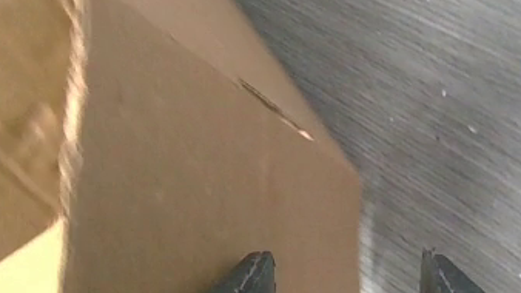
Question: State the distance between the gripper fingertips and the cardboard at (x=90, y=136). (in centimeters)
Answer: About 6.7cm.

